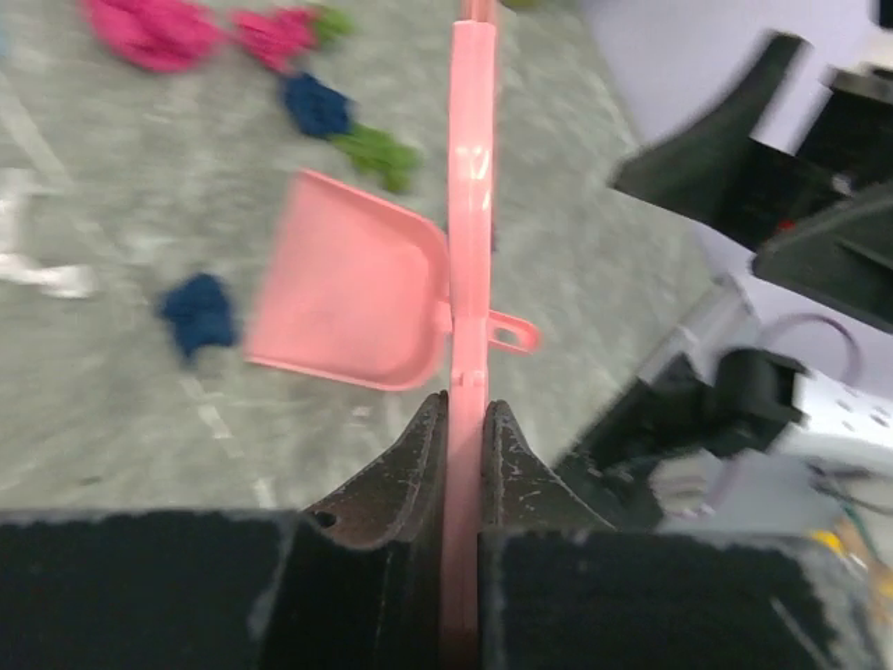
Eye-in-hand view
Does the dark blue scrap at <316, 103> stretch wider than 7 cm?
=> nope
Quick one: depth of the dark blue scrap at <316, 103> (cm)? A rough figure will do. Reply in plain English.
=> Roughly 43 cm from the viewpoint.
